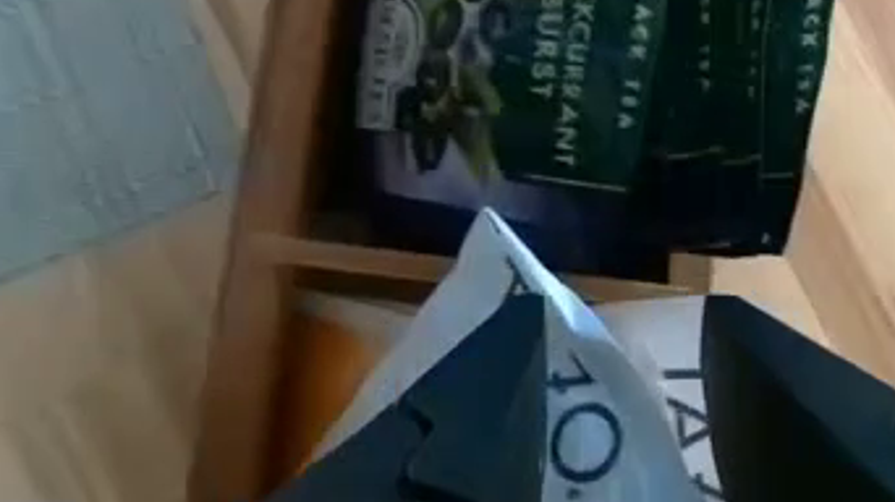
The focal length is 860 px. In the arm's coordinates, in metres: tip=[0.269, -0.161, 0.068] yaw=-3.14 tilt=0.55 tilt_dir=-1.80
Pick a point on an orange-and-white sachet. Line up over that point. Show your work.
Orange-and-white sachet: pixel (605, 430)
Going straight down, the gripper lands at: (615, 330)
Offset right in the image ≈ -0.004 m
Offset up in the image ≈ -0.013 m
Image right, in the arm's axes = (cos(yaw), sin(yaw)) = (cos(-3.14), sin(-3.14)) = (-1.000, -0.002)
Image up, in the arm's axes = (-sin(yaw), cos(yaw)) = (0.002, -1.000)
Move = offset right × image right + offset up × image up = -0.004 × (-1.000, -0.002) + (-0.013) × (0.002, -1.000) = (0.004, 0.013) m
New position = tip + move = (0.269, -0.161) + (0.004, 0.013) = (0.273, -0.148) m
Length of the move = √(0.004² + 0.013²) = 0.014 m
Lined up already (within 0.02 m)? 0.014 < 0.02, so yes
